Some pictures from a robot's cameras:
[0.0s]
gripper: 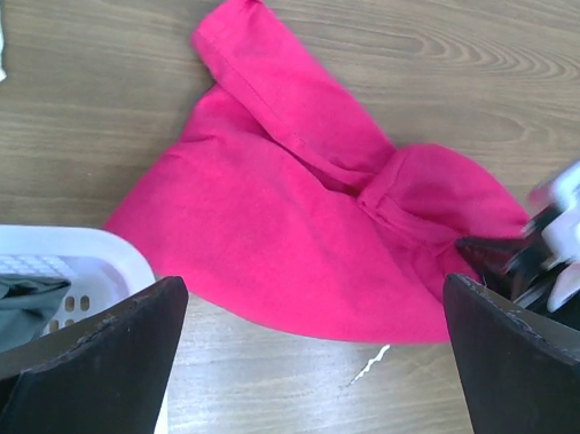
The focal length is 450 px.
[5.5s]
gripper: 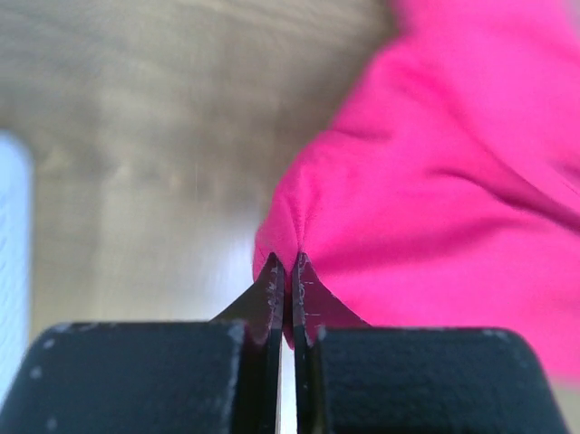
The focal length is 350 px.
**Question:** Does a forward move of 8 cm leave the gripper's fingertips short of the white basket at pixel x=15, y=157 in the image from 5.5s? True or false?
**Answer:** false

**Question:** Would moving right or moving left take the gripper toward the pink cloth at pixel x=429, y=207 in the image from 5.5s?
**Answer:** right

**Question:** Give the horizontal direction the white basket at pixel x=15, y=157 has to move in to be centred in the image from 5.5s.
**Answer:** right

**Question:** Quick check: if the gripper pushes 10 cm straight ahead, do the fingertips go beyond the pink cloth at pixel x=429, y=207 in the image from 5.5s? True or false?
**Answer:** true

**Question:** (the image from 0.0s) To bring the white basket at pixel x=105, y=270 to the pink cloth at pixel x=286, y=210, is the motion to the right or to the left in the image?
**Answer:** right

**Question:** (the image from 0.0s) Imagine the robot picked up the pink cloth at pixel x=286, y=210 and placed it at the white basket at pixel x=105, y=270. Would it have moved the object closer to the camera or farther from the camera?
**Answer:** closer

